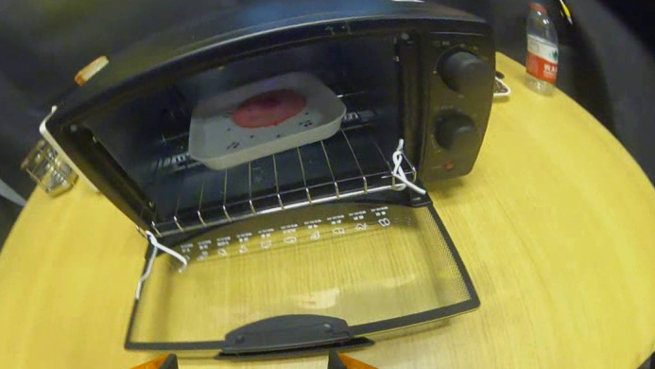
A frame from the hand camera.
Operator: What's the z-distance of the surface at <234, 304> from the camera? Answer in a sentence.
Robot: The surface at <234, 304> sits about 234 mm away.
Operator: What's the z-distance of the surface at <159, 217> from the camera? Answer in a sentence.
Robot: The surface at <159, 217> sits about 262 mm away.
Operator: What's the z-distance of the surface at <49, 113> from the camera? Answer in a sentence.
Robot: The surface at <49, 113> sits about 503 mm away.
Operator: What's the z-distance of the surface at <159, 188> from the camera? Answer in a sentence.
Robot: The surface at <159, 188> sits about 276 mm away.
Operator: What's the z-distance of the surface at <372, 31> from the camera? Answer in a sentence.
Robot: The surface at <372, 31> sits about 176 mm away.
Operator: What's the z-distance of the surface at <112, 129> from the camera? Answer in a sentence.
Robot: The surface at <112, 129> sits about 214 mm away.
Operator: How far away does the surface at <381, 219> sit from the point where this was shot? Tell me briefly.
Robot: Close to 289 mm.
